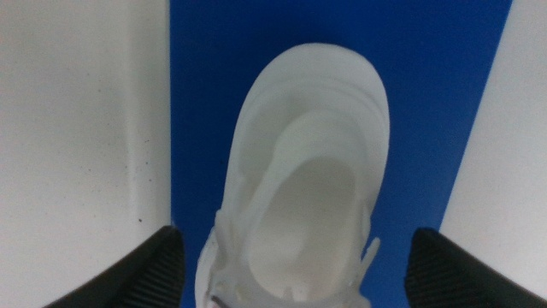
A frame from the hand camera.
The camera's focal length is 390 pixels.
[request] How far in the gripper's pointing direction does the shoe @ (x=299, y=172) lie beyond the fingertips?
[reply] 2.1 centimeters
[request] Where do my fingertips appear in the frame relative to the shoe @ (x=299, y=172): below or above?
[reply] below
